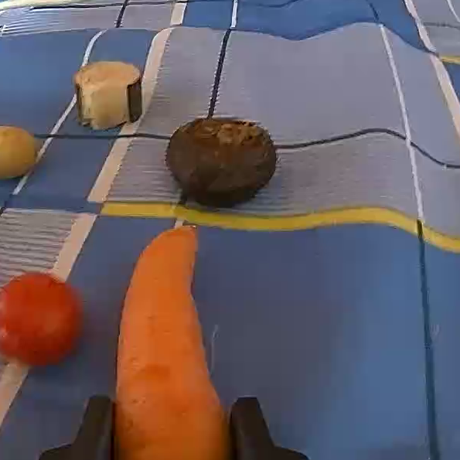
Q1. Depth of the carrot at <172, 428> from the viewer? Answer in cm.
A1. roughly 10 cm

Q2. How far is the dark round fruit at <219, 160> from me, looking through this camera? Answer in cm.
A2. roughly 17 cm

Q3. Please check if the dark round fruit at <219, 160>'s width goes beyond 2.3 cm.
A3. yep

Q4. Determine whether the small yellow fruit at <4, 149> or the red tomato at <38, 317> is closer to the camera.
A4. the red tomato

